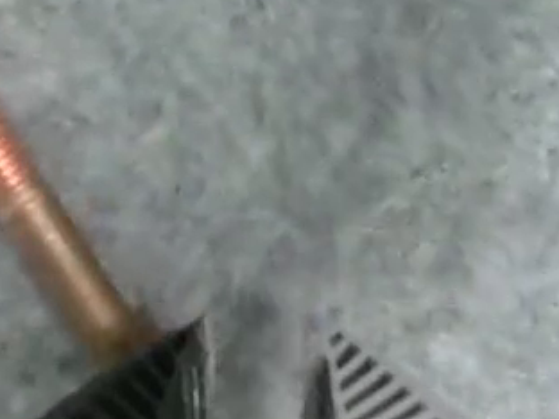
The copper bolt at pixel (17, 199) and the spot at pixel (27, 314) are 1 inch apart.
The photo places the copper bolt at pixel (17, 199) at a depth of 5 inches.
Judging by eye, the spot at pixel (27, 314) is 6 inches from the camera.
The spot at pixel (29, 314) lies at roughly 6 inches from the camera.
